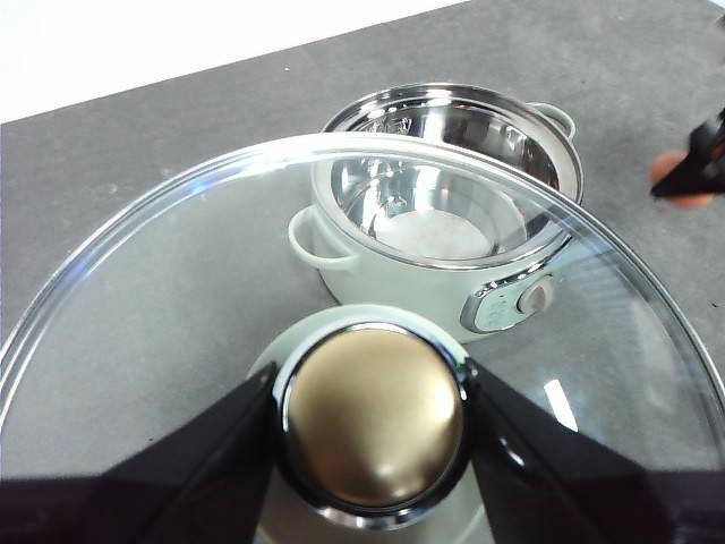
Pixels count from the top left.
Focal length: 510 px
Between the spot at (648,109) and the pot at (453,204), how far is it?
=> Approximately 36 cm
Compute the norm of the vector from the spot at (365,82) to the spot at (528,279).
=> Approximately 48 cm
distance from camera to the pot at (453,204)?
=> Approximately 57 cm
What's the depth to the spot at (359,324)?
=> Approximately 11 cm
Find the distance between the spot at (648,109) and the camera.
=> Approximately 72 cm
